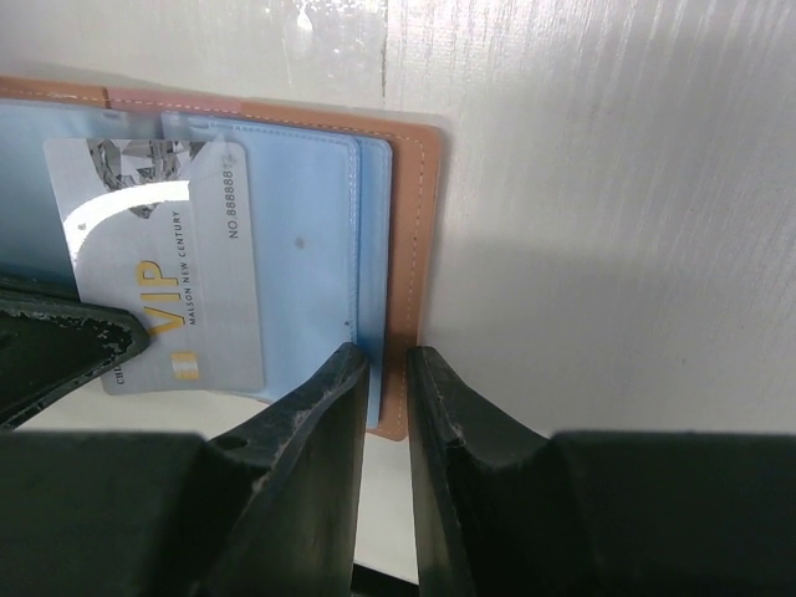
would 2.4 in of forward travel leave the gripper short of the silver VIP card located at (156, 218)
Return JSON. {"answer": false}
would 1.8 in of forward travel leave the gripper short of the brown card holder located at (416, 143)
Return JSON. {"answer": false}
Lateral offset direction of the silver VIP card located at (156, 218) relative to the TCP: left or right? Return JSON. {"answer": "left"}
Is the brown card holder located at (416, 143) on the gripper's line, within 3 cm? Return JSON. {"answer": false}
